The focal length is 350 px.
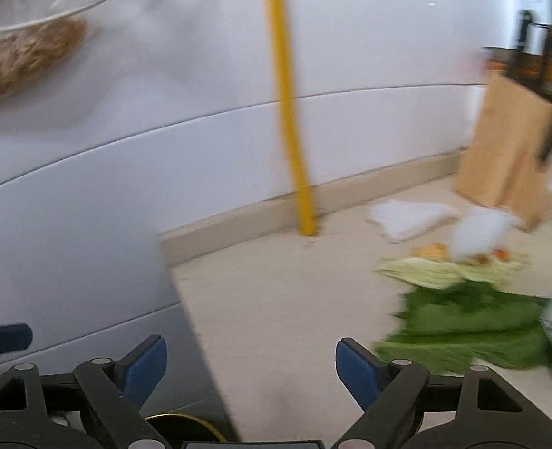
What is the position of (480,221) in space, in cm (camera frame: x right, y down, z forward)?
(20.5, -0.7, 31.4)

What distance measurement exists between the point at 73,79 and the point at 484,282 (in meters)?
0.47

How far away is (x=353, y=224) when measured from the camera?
0.47m

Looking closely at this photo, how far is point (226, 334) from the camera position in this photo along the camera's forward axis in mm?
325

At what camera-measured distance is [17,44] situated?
0.23 meters

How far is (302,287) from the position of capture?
37.6cm

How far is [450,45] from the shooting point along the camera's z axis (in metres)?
0.49

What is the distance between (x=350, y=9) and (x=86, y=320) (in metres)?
0.54

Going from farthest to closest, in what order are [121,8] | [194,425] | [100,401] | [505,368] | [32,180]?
[194,425], [32,180], [121,8], [505,368], [100,401]

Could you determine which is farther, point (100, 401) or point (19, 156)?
point (19, 156)

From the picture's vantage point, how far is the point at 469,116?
1.870 feet

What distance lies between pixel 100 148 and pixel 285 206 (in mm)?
241

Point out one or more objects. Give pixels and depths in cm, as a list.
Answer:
- beige counter (278, 301): 35.9 cm
- wooden knife block (510, 163): 41.9 cm
- crumpled white tissue (478, 230): 31.1 cm
- yellow pipe (287, 105): 40.6 cm
- white folded cloth (407, 219): 43.9 cm

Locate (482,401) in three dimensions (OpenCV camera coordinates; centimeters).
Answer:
(5.4, 4.3, 7.1)

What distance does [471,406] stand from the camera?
0.06 metres

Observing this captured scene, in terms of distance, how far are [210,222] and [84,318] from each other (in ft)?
0.71

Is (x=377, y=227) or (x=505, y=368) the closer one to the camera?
(x=505, y=368)

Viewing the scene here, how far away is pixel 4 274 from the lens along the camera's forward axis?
0.34 metres
